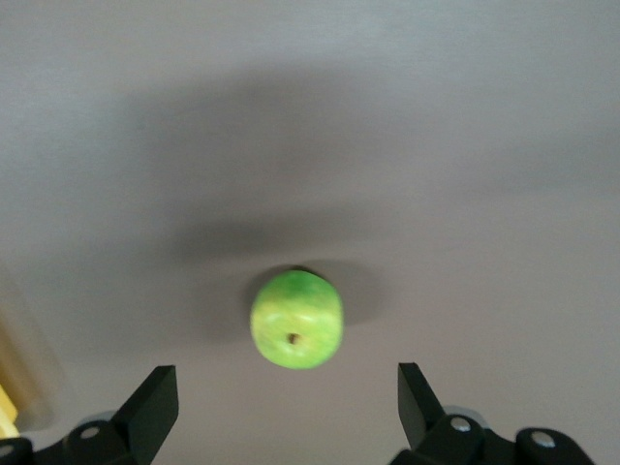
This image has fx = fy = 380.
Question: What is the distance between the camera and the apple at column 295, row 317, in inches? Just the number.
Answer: 11.8

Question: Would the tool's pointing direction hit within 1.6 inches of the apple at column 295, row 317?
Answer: yes

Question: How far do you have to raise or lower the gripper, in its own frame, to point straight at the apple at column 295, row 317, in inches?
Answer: down by 0.9

